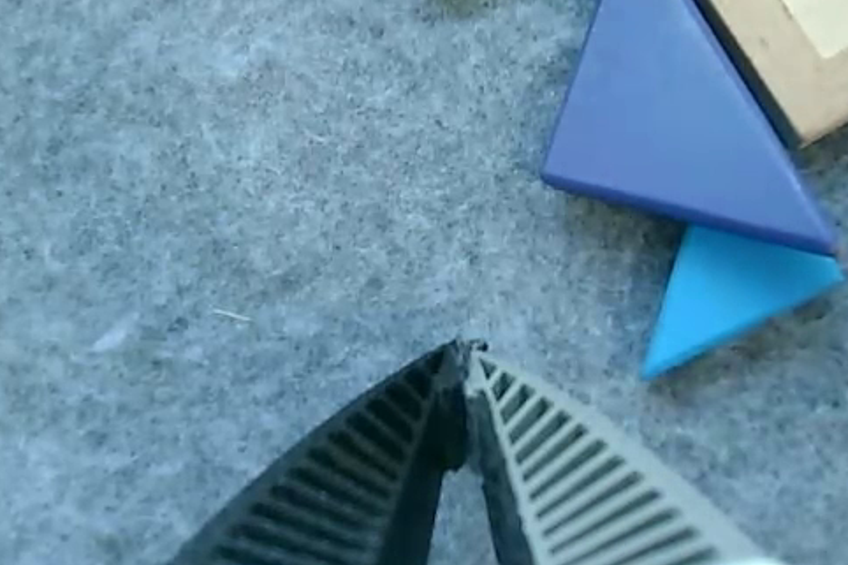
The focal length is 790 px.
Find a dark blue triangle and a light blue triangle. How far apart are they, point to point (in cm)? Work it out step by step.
Dark blue triangle: pixel (662, 131), depth ≈ 12.1 cm
Light blue triangle: pixel (732, 280), depth ≈ 12.1 cm
Difference in the image plane ≈ 2.5 cm
Depth difference = 12.1 - 12.1 = 0.0 cm
Straight-line distance = √(difference in the image plane² + depth difference²) = √(2.5² + 0.0²) = 2.5 cm
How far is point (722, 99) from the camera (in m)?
0.118
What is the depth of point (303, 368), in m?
0.141
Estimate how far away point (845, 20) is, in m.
0.129
